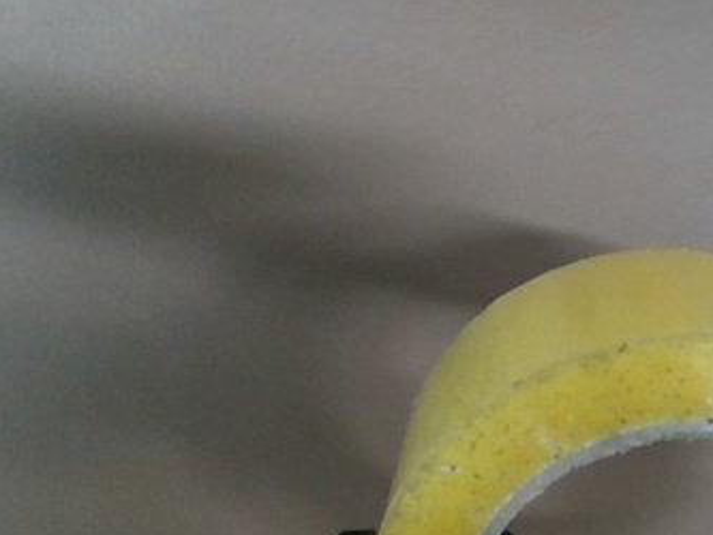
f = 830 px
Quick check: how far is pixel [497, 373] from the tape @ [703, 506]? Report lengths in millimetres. About 145 millimetres, straight-line.
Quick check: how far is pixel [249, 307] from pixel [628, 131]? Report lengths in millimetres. About 129 millimetres, straight-line.
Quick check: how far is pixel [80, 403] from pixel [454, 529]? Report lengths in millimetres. About 187 millimetres, straight-line.
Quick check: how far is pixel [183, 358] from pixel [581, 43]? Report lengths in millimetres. About 158 millimetres, straight-line.
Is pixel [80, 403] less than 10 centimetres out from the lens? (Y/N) N
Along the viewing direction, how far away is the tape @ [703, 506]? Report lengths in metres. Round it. Close to 0.24 metres.
